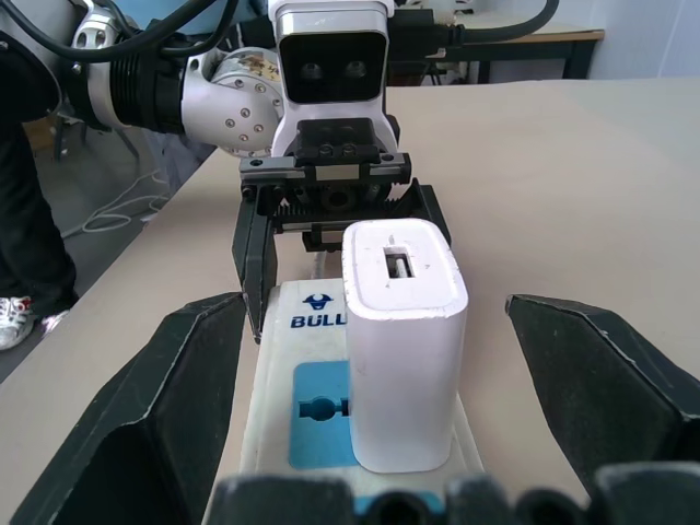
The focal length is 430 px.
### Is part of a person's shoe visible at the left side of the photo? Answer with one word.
Yes

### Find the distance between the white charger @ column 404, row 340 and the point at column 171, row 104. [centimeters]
24.0 cm

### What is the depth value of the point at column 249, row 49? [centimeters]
26.8 cm

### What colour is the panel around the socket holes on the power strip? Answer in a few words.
Light blue

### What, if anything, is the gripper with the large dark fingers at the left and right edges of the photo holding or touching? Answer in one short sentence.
It is not holding or touching anything.

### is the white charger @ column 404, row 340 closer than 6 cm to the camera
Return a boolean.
False

